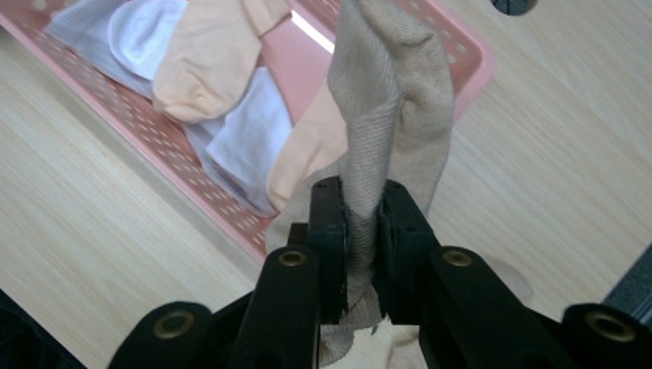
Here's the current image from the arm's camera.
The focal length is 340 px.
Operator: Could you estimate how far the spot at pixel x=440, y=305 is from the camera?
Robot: About 6.4 cm
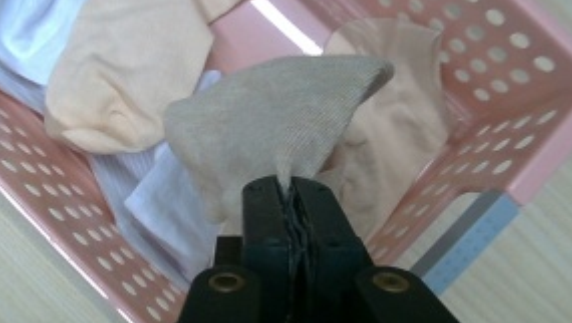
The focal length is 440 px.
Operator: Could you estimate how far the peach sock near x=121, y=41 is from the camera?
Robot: About 23.9 cm
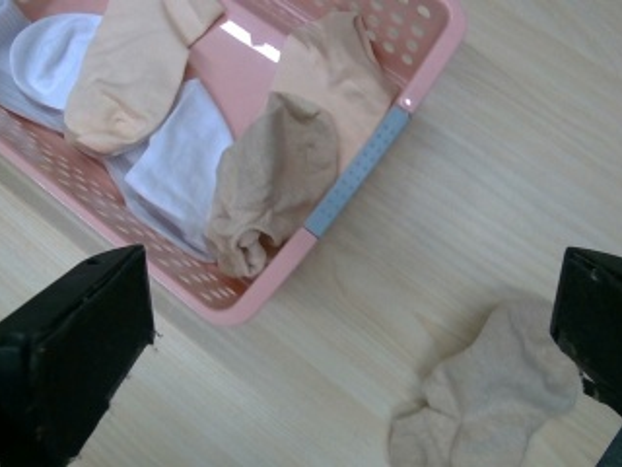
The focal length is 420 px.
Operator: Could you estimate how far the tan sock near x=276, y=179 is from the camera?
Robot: About 24.2 cm
